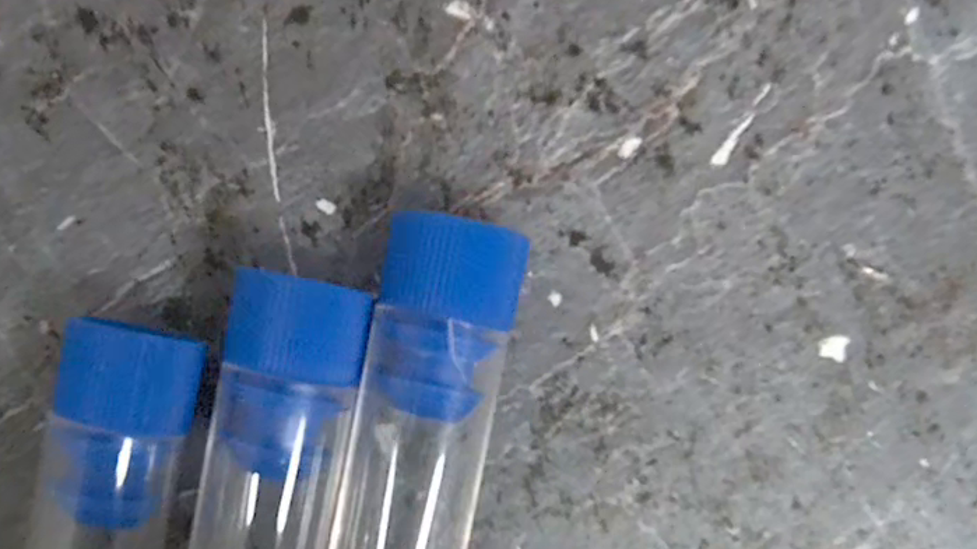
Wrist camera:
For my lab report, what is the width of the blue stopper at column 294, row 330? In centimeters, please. About 1.4 cm, judging by the image.
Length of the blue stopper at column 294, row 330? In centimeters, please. I make the blue stopper at column 294, row 330 about 2.1 cm.
